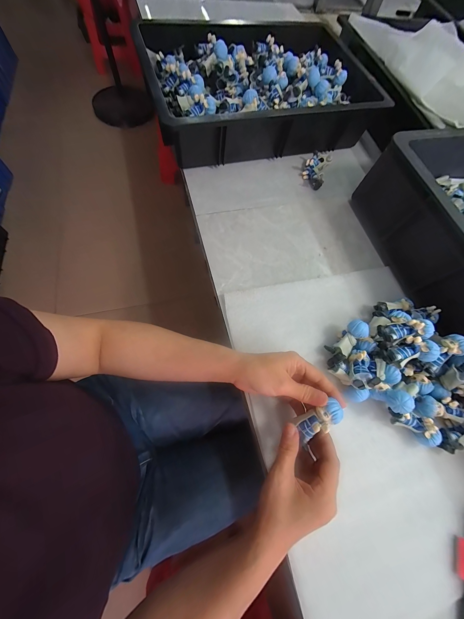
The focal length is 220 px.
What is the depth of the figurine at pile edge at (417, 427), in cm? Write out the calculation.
Edge pixels: (388, 408), (440, 444)
Actual span ≈ 8.2 cm
Span in pixels = sqrt((440 - 388)^2 + (444 - 408)^2) = 63 px
Distance from the camera = focal length * actual span / span in pixels = 220 * 8.2 / 63 = 28.6 cm
